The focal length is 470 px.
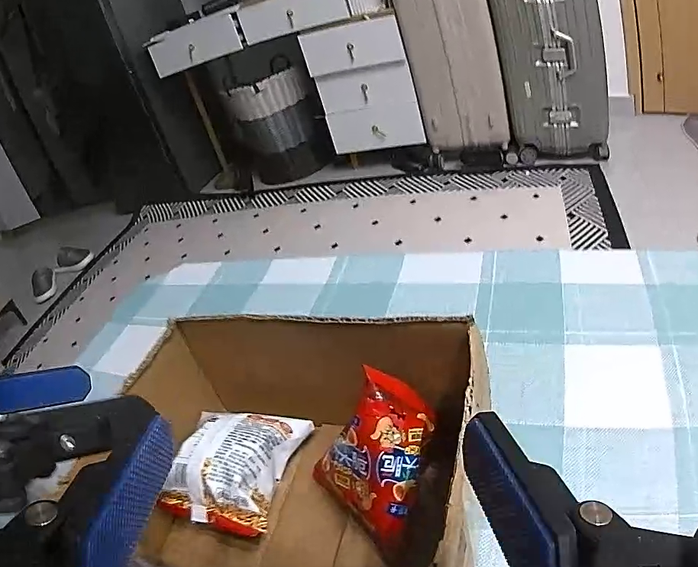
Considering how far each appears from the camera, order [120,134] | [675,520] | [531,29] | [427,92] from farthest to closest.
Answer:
[120,134] > [427,92] > [531,29] > [675,520]

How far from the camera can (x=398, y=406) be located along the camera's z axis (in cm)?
25.9

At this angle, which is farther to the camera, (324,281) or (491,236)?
(491,236)

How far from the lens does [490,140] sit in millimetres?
1702

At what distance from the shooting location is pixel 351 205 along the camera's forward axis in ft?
5.77

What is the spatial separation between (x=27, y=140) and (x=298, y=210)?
2.04 meters

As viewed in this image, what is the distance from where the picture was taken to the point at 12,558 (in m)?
0.06

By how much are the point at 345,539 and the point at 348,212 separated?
1.52 m

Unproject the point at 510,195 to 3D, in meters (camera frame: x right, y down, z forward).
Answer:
(0.566, -0.308, 1.552)

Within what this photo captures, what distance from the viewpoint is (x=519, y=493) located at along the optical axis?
8.4cm

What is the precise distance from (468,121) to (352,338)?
1623 mm

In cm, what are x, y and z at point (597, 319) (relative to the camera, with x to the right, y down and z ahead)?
(21.3, 2.9, 36.1)

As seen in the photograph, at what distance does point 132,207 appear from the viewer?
7.971 ft

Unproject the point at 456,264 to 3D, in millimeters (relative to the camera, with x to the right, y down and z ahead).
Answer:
(110, -20, 472)

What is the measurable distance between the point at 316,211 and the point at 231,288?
50.69 inches

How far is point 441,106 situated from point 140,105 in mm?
1379

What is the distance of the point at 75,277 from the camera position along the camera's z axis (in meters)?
1.96

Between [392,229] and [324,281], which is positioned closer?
[324,281]

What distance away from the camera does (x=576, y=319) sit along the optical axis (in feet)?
1.21

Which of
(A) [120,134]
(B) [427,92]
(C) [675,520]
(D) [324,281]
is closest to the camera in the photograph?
(C) [675,520]

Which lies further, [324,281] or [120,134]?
[120,134]

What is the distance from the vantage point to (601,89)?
4.671 feet

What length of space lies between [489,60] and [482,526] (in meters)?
1.64
